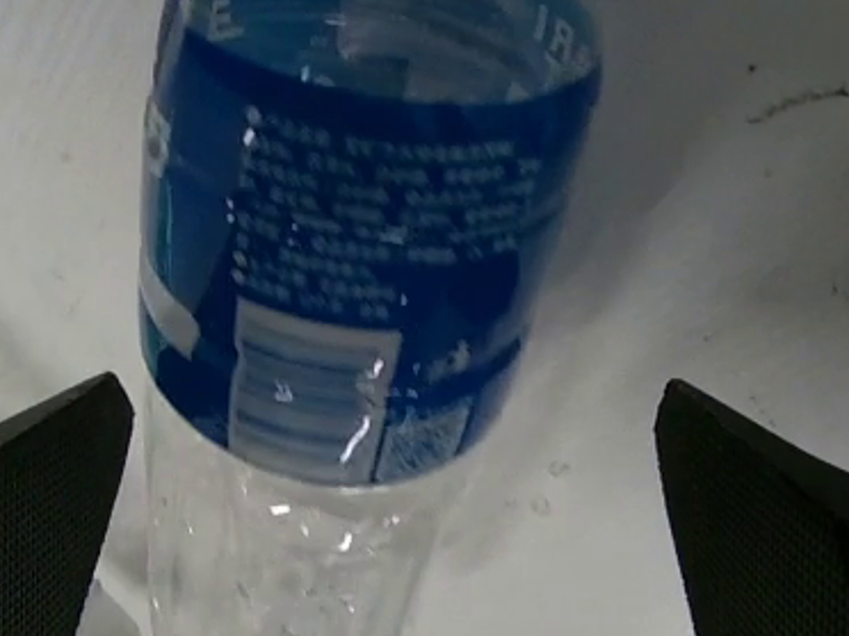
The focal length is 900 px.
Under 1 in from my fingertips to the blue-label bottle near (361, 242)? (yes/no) no
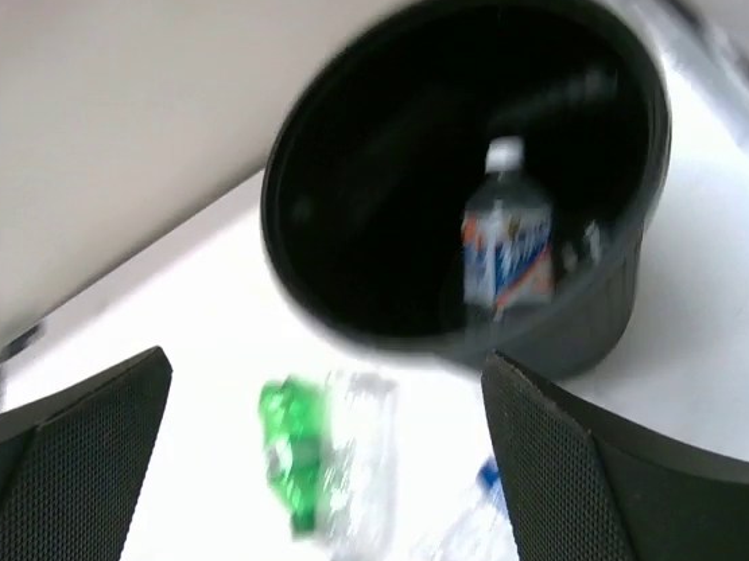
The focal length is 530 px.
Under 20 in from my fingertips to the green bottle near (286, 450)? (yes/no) yes
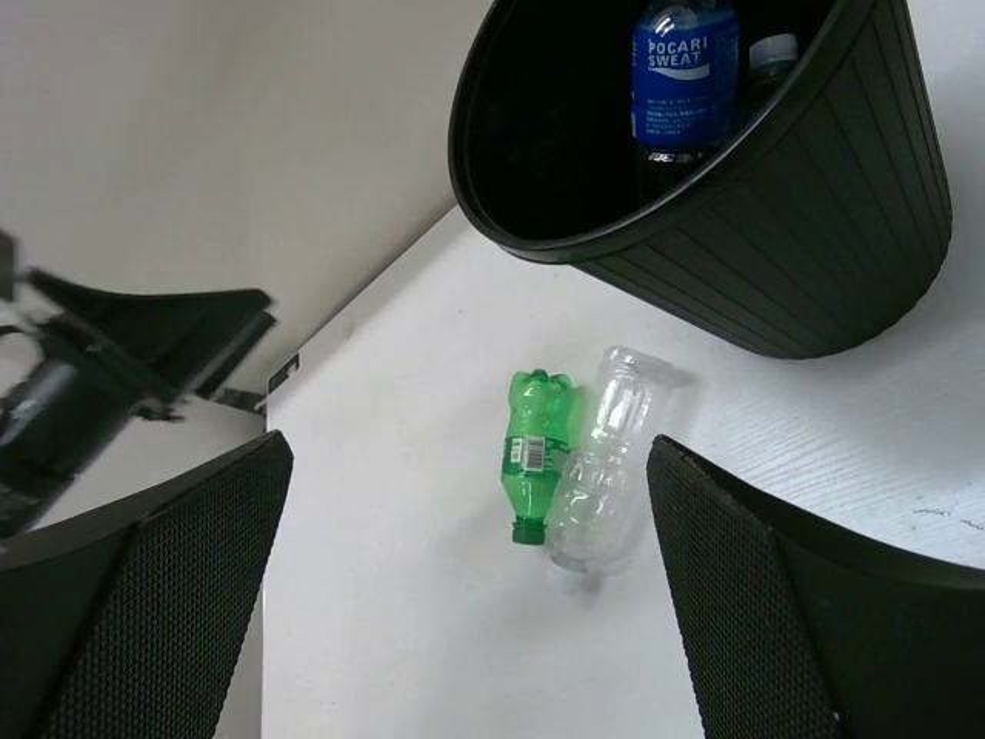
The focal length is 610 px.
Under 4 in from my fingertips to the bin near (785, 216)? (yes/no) no
